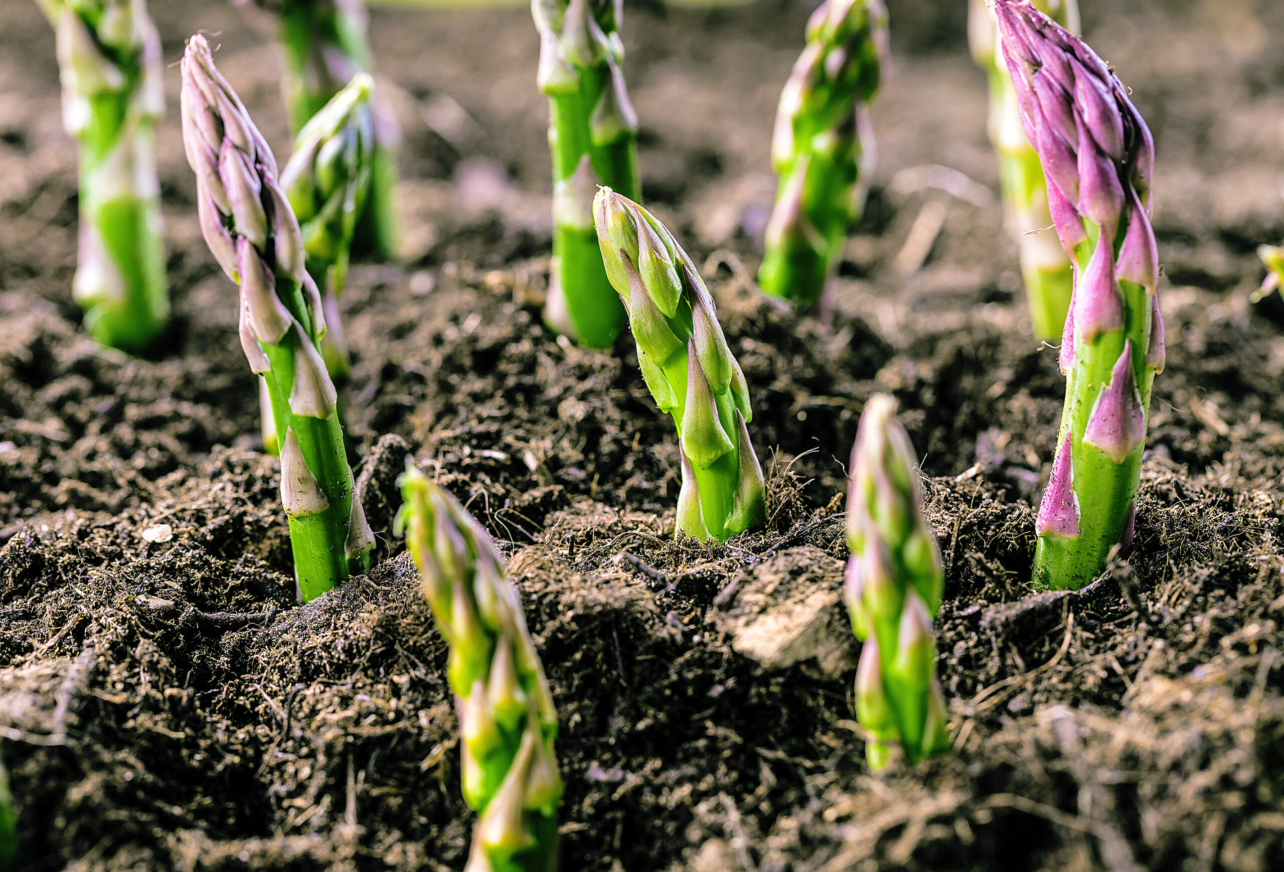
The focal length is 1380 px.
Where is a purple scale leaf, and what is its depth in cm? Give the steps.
Position in the image: (1117, 412)
Edges: (1111, 459), (1129, 339)
Size in the image = sqrt((1129 - 1111)^2 + (459 - 339)^2) = 121 px
Actual size ≈ 2.7 cm
Distance from the camera = focal length * actual size / size in the image = 1380 * 2.7 / 121 = 30.8 cm
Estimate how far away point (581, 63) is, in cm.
37.7
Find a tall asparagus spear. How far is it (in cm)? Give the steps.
Position in the image: (274, 320)
Edges: (196, 35), (343, 578)
Size in the image = sqrt((343 - 196)^2 + (578 - 35)^2) = 563 px
Actual size ≈ 13.2 cm
Distance from the camera = focal length * actual size / size in the image = 1380 * 13.2 / 563 = 32.4 cm
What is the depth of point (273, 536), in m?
0.370
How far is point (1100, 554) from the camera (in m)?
0.320
